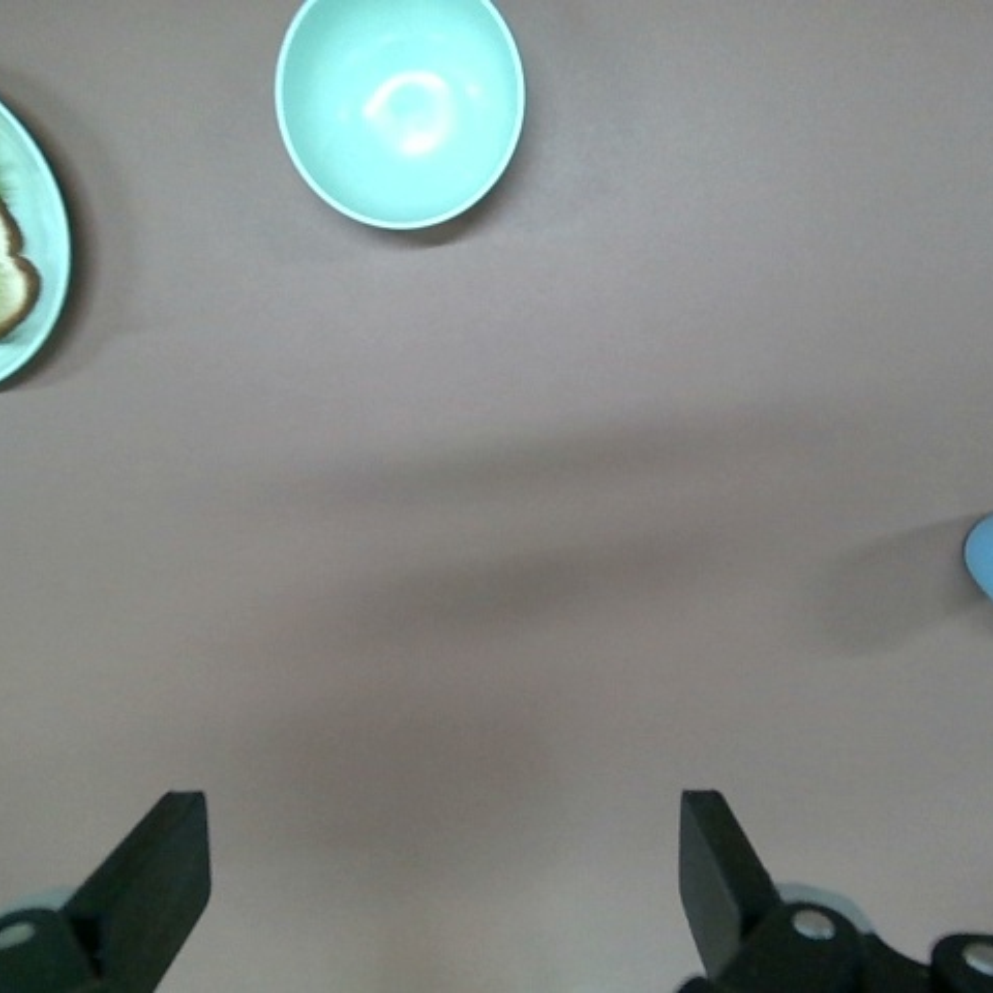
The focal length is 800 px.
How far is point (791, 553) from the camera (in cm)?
54.7
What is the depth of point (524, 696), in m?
0.58
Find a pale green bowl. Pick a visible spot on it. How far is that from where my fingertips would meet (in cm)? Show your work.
Where the fingertips would meet: at (446, 808), depth ~ 16.4 cm
Pale green bowl: at (400, 94), depth ~ 46.9 cm
Ahead = object depth - fingertip depth = 46.9 - 16.4 = 30.5 cm
Right of the fingertips ~ -4.6 cm
Down from the fingertips ~ -30.4 cm
Straight-line distance = sqrt(ahead**2 + right**2 + down**2) = sqrt(30.5**2 + (-4.6)**2 + (-30.4)**2) = 43.3 cm
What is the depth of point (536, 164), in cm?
48.7
